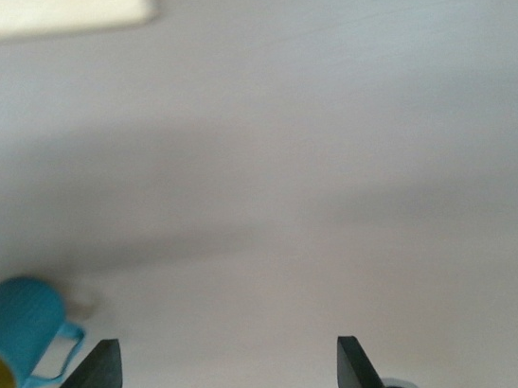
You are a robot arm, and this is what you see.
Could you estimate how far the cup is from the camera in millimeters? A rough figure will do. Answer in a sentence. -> The cup has a depth from the camera of 287 mm.
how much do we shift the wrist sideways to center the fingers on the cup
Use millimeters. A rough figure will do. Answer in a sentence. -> Lining my fingers up with the cup takes a sideways move of 183 mm to the left.
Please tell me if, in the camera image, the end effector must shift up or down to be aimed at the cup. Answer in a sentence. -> For the fingers to point right at the cup, the wrist-cam view says move down.
